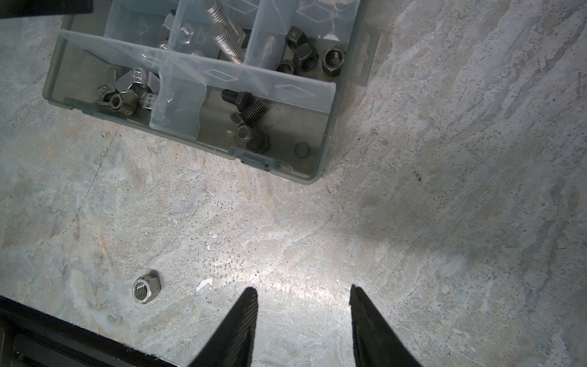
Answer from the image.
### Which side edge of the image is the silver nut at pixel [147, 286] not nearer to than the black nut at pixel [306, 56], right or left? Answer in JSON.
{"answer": "right"}

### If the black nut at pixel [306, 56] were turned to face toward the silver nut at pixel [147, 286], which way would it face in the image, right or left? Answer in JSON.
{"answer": "left"}

